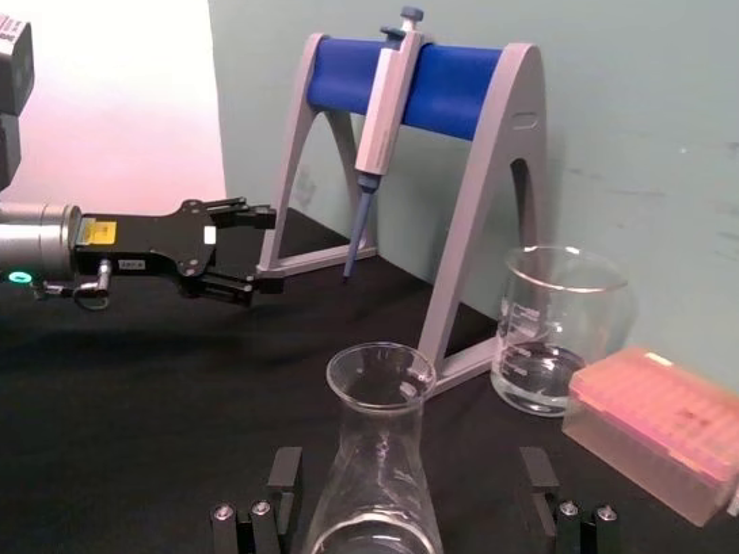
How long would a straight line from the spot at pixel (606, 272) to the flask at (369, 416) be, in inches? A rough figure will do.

12 inches

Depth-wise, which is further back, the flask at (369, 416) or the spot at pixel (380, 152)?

the spot at pixel (380, 152)

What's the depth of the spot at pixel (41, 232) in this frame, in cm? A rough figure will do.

37 centimeters

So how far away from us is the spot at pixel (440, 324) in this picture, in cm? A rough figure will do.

43 centimeters

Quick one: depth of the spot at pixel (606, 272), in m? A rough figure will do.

0.42 meters

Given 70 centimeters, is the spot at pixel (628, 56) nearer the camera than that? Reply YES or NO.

YES

